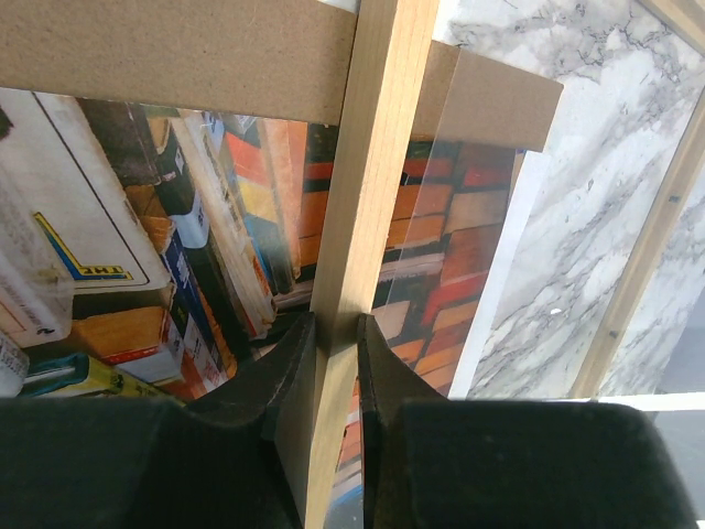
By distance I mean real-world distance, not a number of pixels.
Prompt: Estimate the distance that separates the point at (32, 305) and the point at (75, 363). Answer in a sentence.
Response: That's roughly 1.9 cm.

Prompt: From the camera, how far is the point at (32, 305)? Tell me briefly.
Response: 9.9 cm, roughly.

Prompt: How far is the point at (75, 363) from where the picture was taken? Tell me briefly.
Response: About 11.0 cm from the camera.

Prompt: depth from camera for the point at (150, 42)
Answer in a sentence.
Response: That's 9.3 cm.

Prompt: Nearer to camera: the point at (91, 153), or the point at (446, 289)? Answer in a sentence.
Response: The closer one is the point at (91, 153).

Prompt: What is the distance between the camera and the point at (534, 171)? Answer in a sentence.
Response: The point at (534, 171) sits about 21.0 cm away.

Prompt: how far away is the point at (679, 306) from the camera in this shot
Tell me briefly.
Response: About 55.8 cm.

